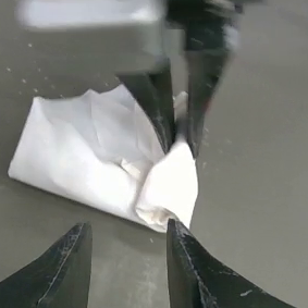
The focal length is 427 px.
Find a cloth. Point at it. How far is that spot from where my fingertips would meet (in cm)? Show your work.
Where the fingertips would meet: at (126, 232), depth ≈ 14.9 cm
Cloth: at (87, 150), depth ≈ 27.0 cm
Forward = object depth - fingertip depth = 27.0 - 14.9 = 12.1 cm
Right of the fingertips ≈ -2.4 cm
Down from the fingertips ≈ -3.6 cm
Total distance = sqrt(forward^2 + right^2 + down^2) = sqrt(12.1^2 + (-2.4)^2 + (-3.6)^2) = 12.9 cm
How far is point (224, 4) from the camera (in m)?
0.170
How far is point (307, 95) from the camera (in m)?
0.375
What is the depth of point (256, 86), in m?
0.366
